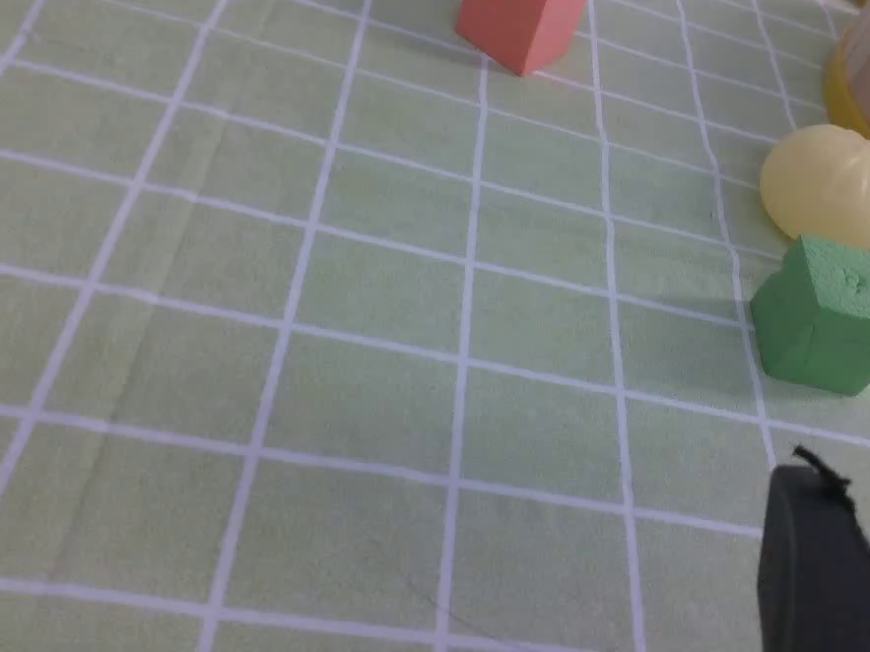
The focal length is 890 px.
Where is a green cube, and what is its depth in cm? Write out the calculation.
Pixel: (834, 314)
Opposite edges: (814, 387), (852, 247)
Span in pixels = sqrt((852 - 814)**2 + (387 - 247)**2) = 145 px
Actual span ~ 4.6 cm
Depth = focal length * actual span / span in pixels = 890 * 4.6 / 145 = 28.2 cm
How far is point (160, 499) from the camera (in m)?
0.187
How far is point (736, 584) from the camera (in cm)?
22.2
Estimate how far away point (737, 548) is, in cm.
23.0
